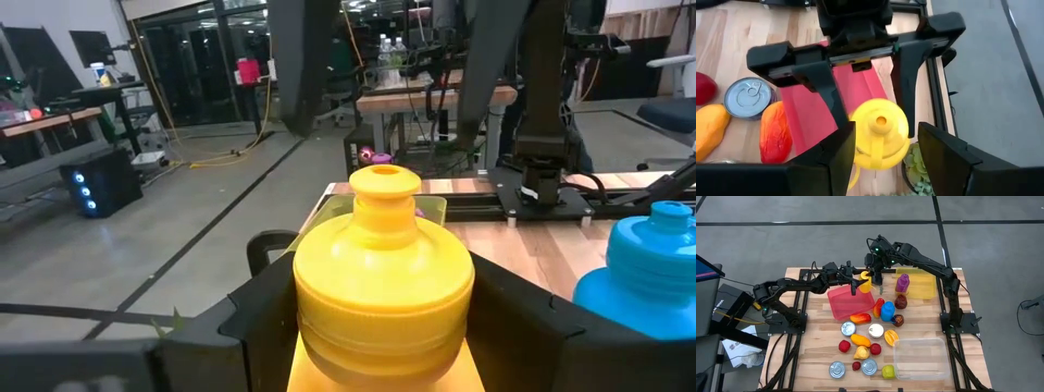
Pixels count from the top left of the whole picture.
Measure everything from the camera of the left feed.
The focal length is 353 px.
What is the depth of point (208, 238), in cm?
248.9
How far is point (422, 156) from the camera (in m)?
2.84
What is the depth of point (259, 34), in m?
4.57
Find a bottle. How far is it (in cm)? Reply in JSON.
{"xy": [381, 273], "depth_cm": 7.5}
